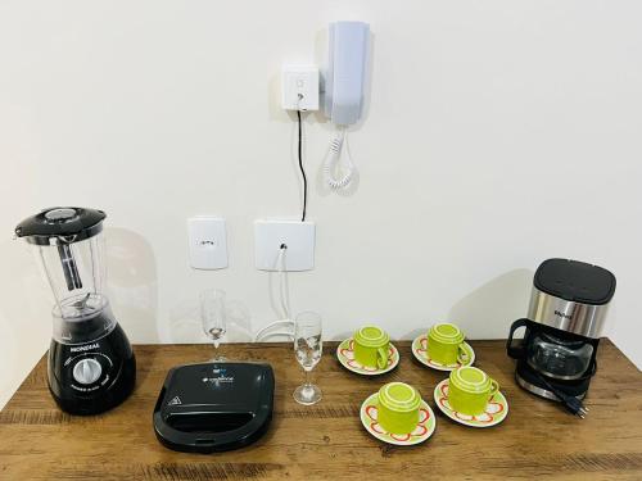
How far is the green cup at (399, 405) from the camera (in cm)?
84.6
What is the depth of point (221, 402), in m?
0.864
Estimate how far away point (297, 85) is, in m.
0.916
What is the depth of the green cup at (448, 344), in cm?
103.6
